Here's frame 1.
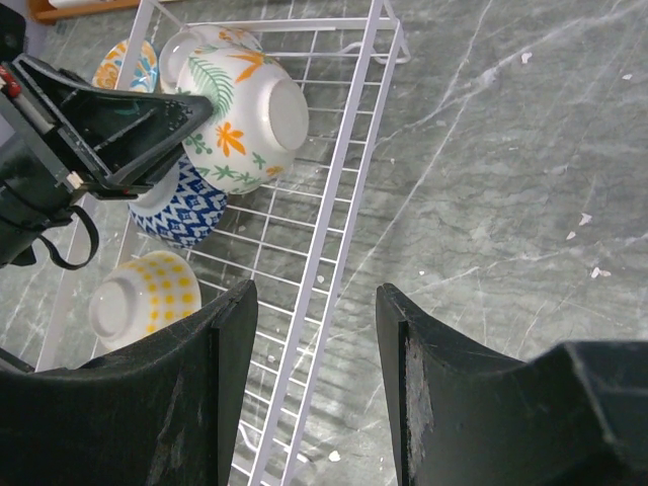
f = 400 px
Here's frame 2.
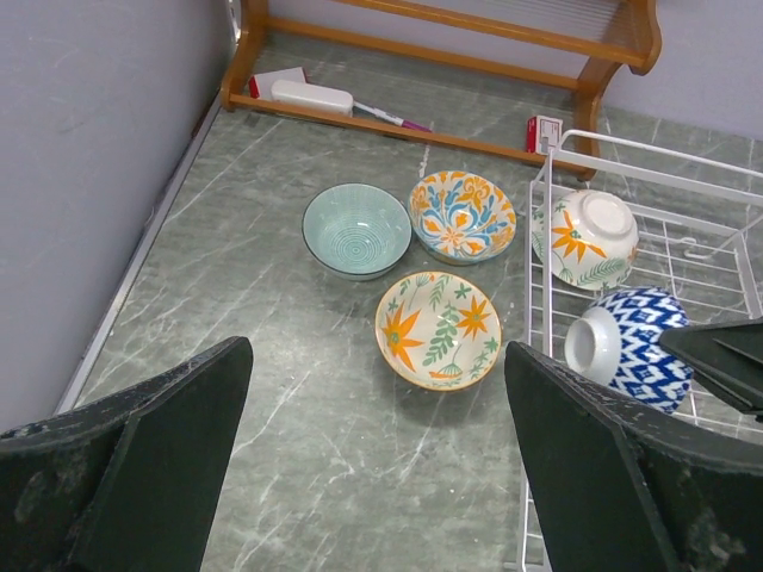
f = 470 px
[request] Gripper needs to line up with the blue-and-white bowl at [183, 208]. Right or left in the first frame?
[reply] left
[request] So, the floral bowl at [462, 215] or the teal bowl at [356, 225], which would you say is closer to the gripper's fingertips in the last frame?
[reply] teal bowl
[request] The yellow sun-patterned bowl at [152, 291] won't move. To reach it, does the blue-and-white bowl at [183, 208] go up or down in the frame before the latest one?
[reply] down
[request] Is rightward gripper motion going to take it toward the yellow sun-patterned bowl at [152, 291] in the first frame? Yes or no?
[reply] No.
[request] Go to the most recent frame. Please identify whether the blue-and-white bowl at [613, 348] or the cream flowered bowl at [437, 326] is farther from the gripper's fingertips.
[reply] cream flowered bowl
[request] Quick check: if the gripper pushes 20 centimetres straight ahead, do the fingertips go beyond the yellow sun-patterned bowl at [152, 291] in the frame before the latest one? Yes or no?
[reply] Yes.
